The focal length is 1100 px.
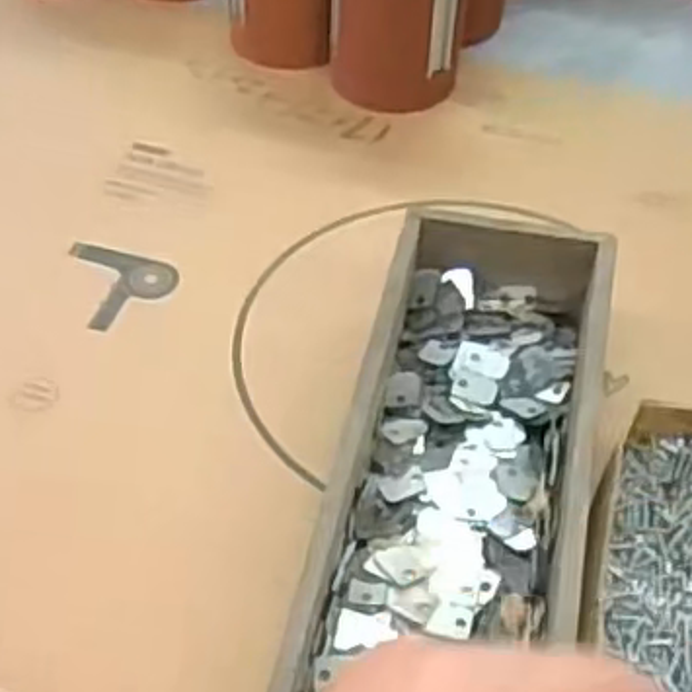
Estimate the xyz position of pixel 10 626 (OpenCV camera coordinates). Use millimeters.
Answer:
(-142, 119, 449)

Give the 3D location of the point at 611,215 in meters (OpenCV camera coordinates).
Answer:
(0.146, -0.069, 0.642)

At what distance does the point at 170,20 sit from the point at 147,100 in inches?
3.57

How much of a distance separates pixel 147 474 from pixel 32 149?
0.827ft

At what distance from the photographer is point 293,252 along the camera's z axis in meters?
0.615

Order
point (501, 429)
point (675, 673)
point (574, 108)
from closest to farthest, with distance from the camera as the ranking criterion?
1. point (675, 673)
2. point (501, 429)
3. point (574, 108)

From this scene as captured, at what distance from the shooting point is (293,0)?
70.3cm

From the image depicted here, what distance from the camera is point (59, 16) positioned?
2.522ft

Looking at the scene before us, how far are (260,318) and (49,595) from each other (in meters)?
0.187

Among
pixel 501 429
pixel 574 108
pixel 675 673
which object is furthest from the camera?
pixel 574 108

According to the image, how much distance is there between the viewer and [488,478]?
475mm

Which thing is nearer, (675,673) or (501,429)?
(675,673)

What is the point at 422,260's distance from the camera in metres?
0.557

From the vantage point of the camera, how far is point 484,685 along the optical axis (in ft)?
0.650

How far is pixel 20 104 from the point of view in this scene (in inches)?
27.49

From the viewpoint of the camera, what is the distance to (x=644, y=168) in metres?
0.676

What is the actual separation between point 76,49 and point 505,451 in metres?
0.423

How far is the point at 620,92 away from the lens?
0.735 meters

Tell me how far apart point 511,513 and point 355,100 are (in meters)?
0.333

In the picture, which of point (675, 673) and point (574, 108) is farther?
point (574, 108)

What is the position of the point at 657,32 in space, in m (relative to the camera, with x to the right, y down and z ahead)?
(0.202, -0.200, 0.777)

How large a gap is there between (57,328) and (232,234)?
11.3 centimetres
